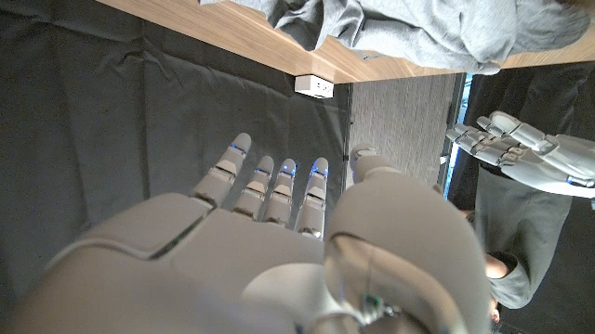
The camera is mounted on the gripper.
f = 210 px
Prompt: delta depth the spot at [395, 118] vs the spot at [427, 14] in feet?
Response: Approximately 4.7 ft.

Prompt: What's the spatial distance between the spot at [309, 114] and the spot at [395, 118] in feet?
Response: Roughly 4.1 ft.

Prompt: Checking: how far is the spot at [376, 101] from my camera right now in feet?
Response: 5.9 ft.

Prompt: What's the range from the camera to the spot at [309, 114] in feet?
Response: About 2.5 ft.

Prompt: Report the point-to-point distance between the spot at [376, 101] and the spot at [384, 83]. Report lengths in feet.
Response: Approximately 0.5 ft.

